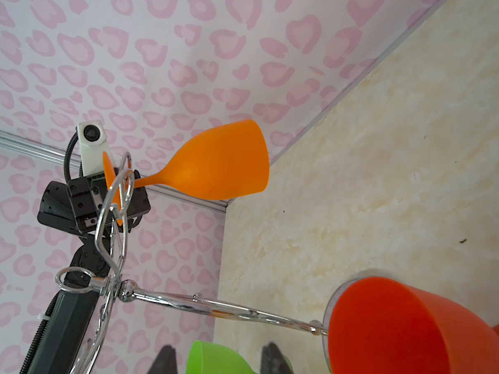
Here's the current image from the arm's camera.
Is the rack at (185, 302) left or right of the robot hand?
My answer: left.
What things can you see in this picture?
There are plastic cups or goblets, a shiny metal rack, part of a robot arm, a pale tabletop and a heart-patterned backdrop.
How far past the fingertips, in the pointing direction, is the rack at (185, 302)? In millimetres, please. A rough figure will do.
Approximately 131 mm.
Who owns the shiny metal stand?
Can't tell from the photo.
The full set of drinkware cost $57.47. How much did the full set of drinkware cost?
$57.47
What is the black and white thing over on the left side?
Part of a robot arm
